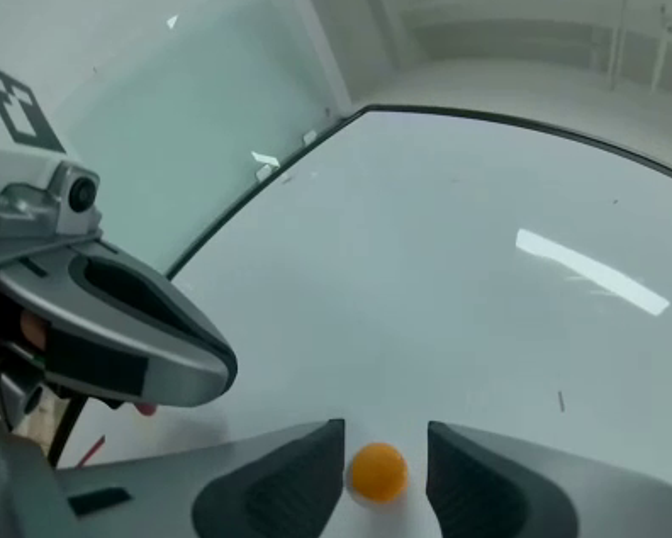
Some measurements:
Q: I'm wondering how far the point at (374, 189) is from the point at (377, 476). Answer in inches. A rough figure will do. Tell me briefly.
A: Straight line: 10 inches.
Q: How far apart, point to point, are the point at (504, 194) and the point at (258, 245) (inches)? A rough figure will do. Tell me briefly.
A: Just about 10 inches.
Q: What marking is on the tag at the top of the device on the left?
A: A black and white blocky pattern
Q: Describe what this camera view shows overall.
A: A gripper's dark-tipped fingers reach in from the bottom of the view over a smooth, pale surface with a dark edge, with a small round object between them. Another grey device with a camera lens is at the left. Behind the surface are a pale greenish panel and a light-coloured room.
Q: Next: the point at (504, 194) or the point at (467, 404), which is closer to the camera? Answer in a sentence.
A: The point at (467, 404) sits closer.
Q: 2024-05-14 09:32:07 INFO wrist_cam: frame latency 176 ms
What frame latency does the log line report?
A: 176 ms
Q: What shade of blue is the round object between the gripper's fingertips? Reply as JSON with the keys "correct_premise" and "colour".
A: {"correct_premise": false, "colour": "orange"}
